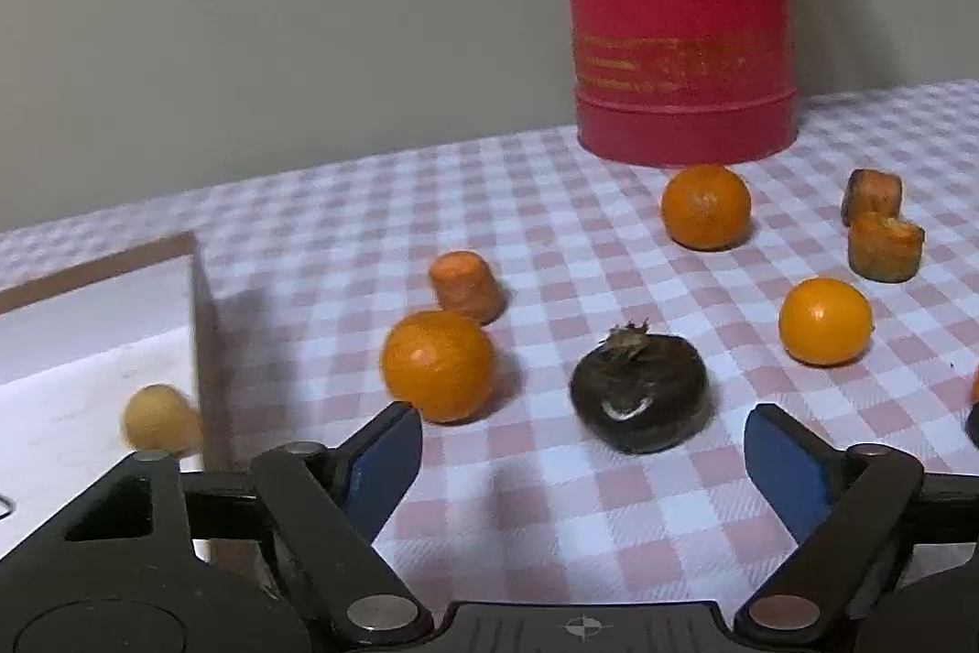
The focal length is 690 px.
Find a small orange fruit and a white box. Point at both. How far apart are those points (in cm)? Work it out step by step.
Small orange fruit: pixel (434, 354), depth ≈ 21.2 cm
White box: pixel (6, 392), depth ≈ 23.5 cm
Difference in the image plane ≈ 23.2 cm
Depth difference = 23.5 - 21.2 = 2.3 cm
Straight-line distance = √(difference in the image plane² + depth difference²) = √(23.2² + 2.3²) = 23.3 cm
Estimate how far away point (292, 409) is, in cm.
23.4
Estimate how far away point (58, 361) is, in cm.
25.5
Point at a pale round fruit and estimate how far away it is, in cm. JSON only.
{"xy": [159, 420], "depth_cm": 19.6}
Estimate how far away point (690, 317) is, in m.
0.269
